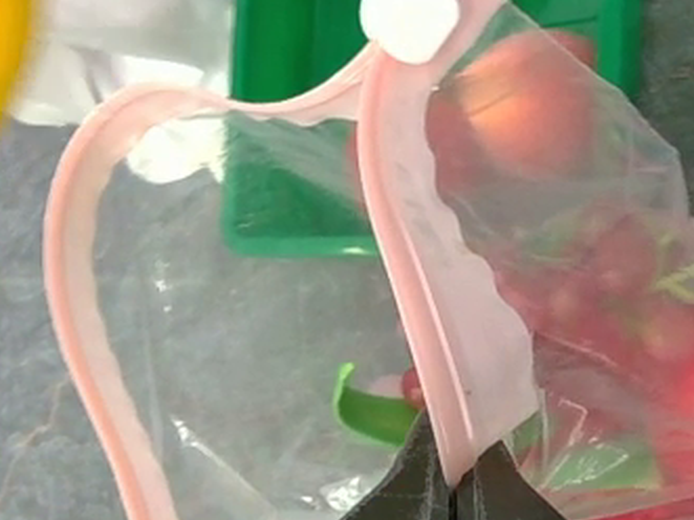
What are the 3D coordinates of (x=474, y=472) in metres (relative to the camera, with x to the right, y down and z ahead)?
(0.017, 0.029, 0.109)

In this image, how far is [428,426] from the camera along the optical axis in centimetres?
13.0

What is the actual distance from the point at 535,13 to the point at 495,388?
366 millimetres

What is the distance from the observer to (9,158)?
30.60 inches

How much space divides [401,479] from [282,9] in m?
0.463

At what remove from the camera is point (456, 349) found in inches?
5.02

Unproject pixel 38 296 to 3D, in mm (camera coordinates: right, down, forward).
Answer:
(-256, 32, 732)

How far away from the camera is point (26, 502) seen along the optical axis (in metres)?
0.724

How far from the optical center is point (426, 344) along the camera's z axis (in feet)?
0.413

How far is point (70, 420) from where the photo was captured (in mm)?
692

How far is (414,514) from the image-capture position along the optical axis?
0.093m

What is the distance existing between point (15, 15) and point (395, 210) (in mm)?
137

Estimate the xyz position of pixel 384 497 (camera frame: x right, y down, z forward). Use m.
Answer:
(0.005, 0.029, 0.099)

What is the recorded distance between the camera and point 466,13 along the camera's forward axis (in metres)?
0.155

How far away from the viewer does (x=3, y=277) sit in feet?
2.523
